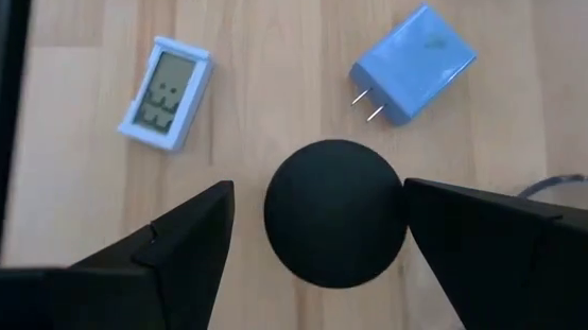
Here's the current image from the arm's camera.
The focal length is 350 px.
Let's figure out how wide the small white timer is. Measure in mm. Roughly 34 mm.
Test: the blue plug block at pixel (413, 64) width greater than 19 mm? True or false? true
Along whichever side is longest, how long is the blue plug block at pixel (413, 64)? Measure in mm. It comes to about 59 mm.
Tell me the actual length of the small white timer. Measure in mm. I'd say 60 mm.
